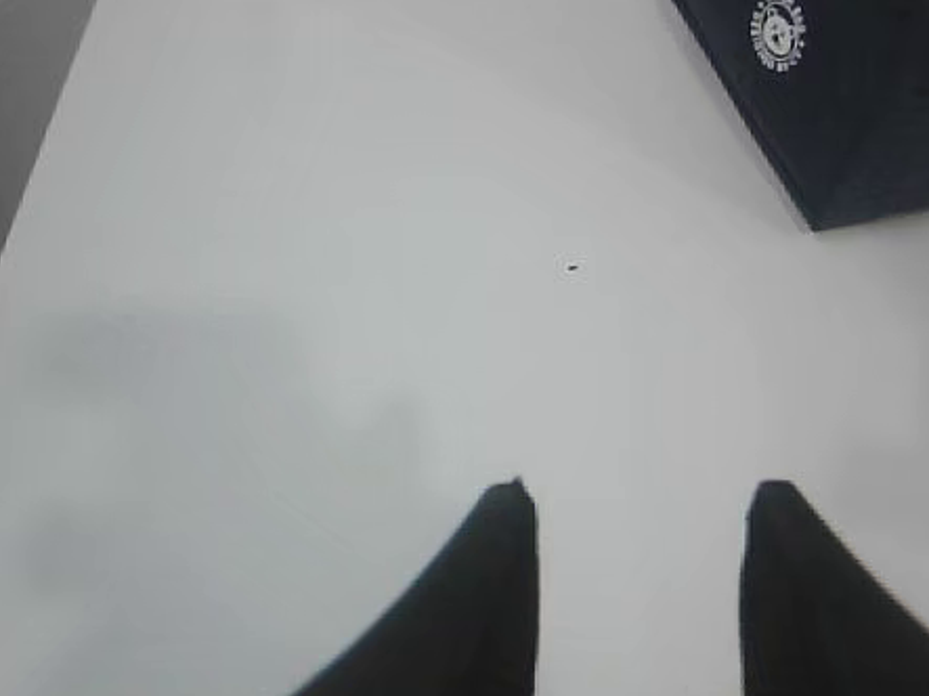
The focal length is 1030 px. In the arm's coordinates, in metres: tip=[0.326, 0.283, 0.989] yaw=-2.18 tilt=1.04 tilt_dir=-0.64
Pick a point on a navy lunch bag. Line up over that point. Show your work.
Navy lunch bag: pixel (894, 5)
Where the gripper would land: below the picture
Error right in the picture ≈ 0.100 m
Error up in the picture ≈ 0.269 m
Picture right, in the arm's axes = (cos(yaw), sin(yaw)) = (cos(-2.18), sin(-2.18)) = (-0.572, -0.820)
Picture up, in the arm's axes = (-sin(yaw), cos(yaw)) = (0.820, -0.572)
Move = error right × picture right + error up × picture up = 0.100 × (-0.572, -0.820) + 0.269 × (0.820, -0.572) = (0.163, -0.236) m
Target = tip + move = (0.326, 0.283) + (0.163, -0.236) = (0.489, 0.047) m
Length of the move = √(0.163² + (-0.236)²) = 0.287 m
Lined up before the move (within 0.02 m)? 0.287 ≥ 0.02, so no
